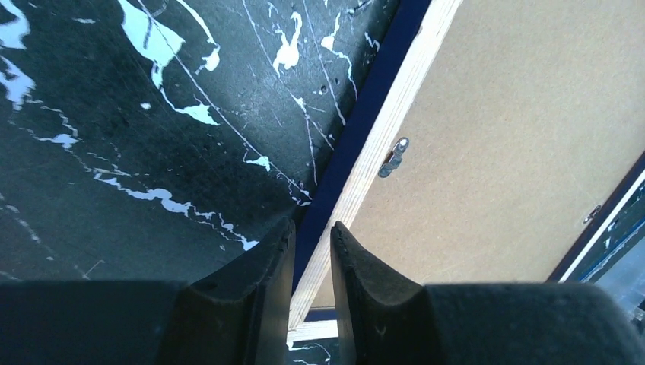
[request] Left or right: which way must the jaws travel to line up with the small metal clip at pixel 395,157?
[reply] Right.
[request] What distance along the pointing axis separates the jaws from the small metal clip at pixel 395,157 (centimetres)? Roughly is fine.
[reply] 4 centimeters.
